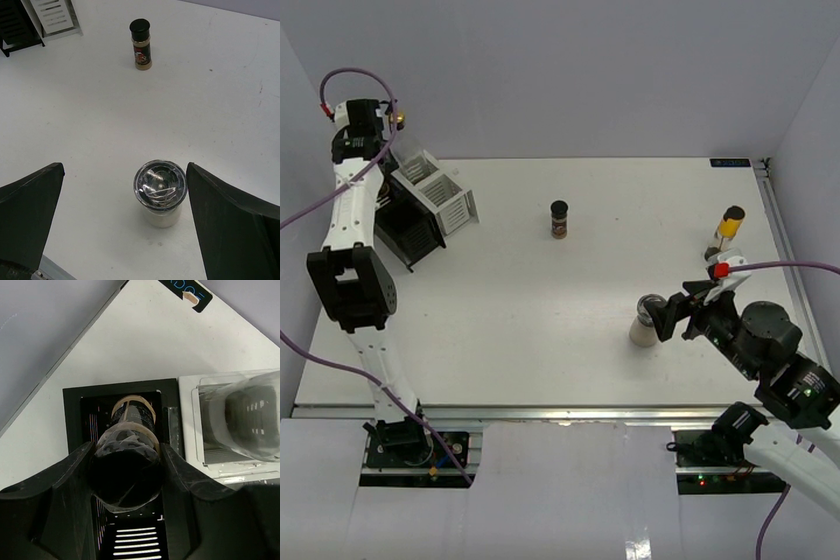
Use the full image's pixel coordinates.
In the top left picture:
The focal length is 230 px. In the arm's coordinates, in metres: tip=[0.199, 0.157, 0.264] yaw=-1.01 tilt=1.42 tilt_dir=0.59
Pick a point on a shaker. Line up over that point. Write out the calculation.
Shaker: pixel (160, 193)
Spot straight below the gripper: (149, 232)
Error right in the picture ≈ 0.021 m
Error up in the picture ≈ 0.022 m
Picture right, in the arm's axes = (cos(yaw), sin(yaw)) = (cos(-1.01), sin(-1.01)) = (0.532, -0.847)
Picture up, in the arm's axes = (-sin(yaw), cos(yaw)) = (0.847, 0.532)
Move = error right × picture right + error up × picture up = 0.021 × (0.532, -0.847) + 0.022 × (0.847, 0.532) = (0.030, -0.006) m
Target = tip + move = (0.199, 0.157) + (0.030, -0.006) = (0.229, 0.151) m
Distance to move = √(0.030² + (-0.006)²) = 0.031 m
Lined up before moving (within 0.02 m)? 0.031 ≥ 0.02, so no
